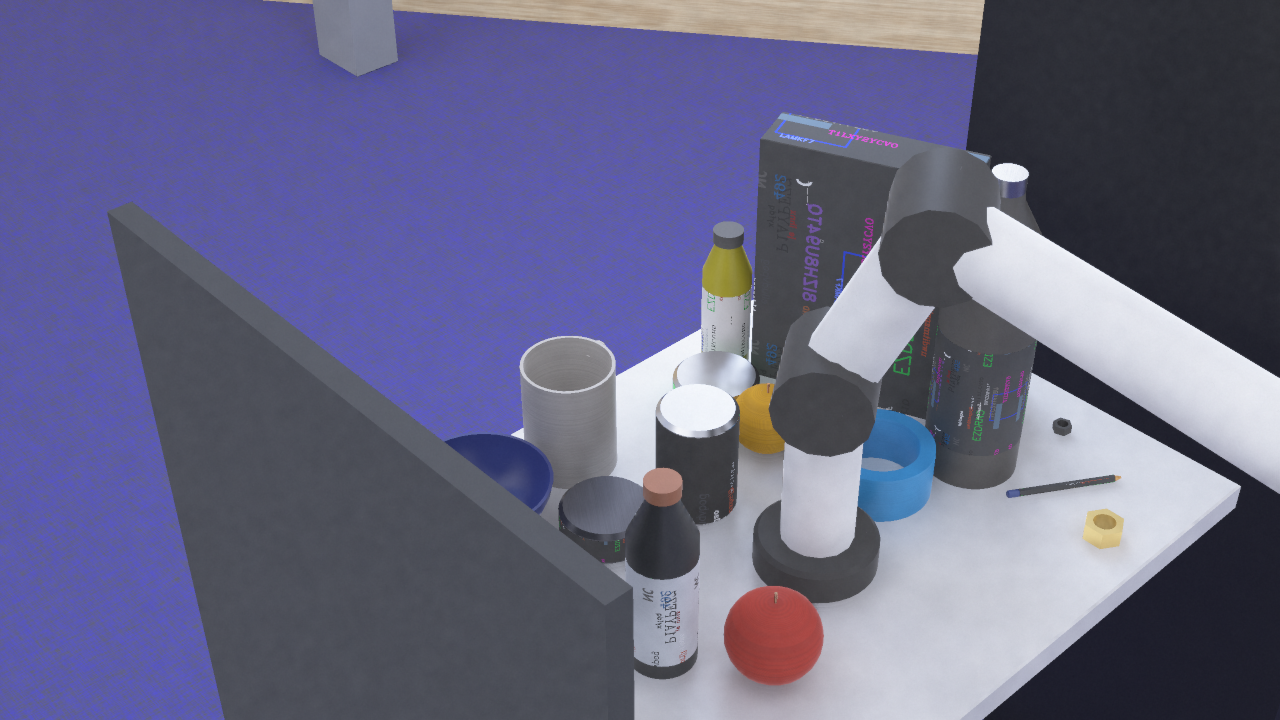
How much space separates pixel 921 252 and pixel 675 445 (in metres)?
0.337

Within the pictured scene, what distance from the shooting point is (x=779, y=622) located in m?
1.308

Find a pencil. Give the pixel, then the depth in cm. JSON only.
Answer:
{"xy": [1062, 486], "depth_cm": 153.3}

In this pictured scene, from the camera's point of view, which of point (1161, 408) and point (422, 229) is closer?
point (1161, 408)

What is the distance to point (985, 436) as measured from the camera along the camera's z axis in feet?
4.926

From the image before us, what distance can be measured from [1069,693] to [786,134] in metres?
1.063

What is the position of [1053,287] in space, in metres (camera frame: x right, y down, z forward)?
(0.288, -0.050, 1.161)

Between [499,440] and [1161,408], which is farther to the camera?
[499,440]

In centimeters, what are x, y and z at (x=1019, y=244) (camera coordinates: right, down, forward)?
(26.9, -8.2, 118.2)

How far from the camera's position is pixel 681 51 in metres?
4.118

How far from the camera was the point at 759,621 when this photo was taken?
1.311 m

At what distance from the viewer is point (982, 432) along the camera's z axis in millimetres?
1499

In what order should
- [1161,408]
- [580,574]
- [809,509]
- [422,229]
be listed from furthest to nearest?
[422,229] → [809,509] → [1161,408] → [580,574]

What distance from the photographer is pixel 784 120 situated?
1.549m

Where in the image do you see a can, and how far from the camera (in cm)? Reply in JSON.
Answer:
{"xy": [700, 448], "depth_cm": 144.3}

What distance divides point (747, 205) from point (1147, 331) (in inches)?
95.60

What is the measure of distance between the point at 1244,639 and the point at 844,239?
0.802 metres

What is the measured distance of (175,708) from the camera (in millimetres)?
2430

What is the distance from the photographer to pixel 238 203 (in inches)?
140.02
